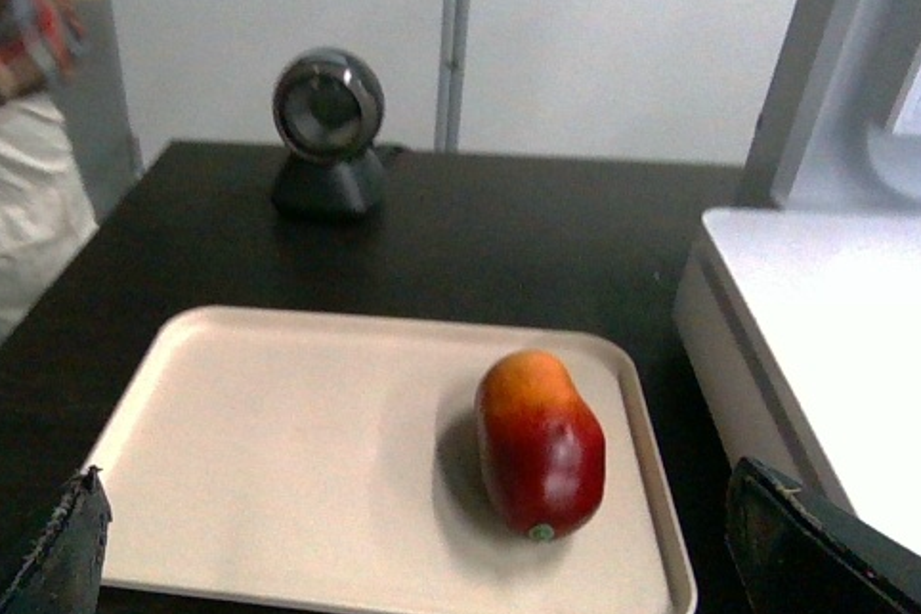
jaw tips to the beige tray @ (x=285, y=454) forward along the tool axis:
257 mm.
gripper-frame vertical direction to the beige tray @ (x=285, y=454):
Down.
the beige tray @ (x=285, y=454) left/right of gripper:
Left.
